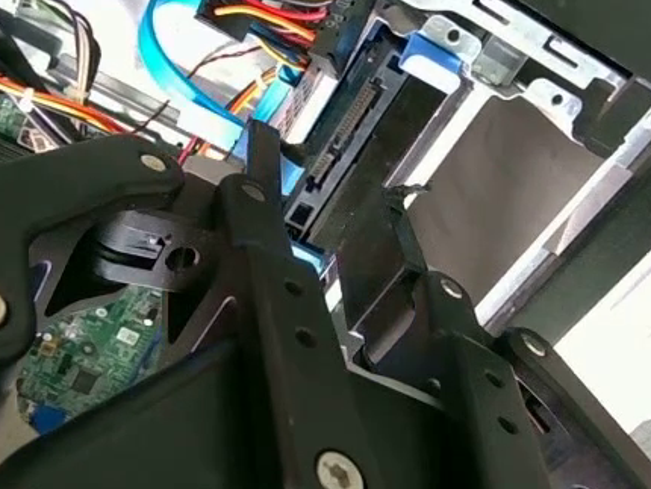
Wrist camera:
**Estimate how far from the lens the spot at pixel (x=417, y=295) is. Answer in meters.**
That's 0.121 m.

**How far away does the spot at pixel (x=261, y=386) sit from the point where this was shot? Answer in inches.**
The depth is 2.9 in.

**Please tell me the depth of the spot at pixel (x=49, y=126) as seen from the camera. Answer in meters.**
0.245 m, roughly.

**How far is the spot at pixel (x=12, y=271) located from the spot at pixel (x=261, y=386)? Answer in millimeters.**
Around 33 mm, point to point.

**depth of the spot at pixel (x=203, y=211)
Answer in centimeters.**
11.0 cm from the camera.

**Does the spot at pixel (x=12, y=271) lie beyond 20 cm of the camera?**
No

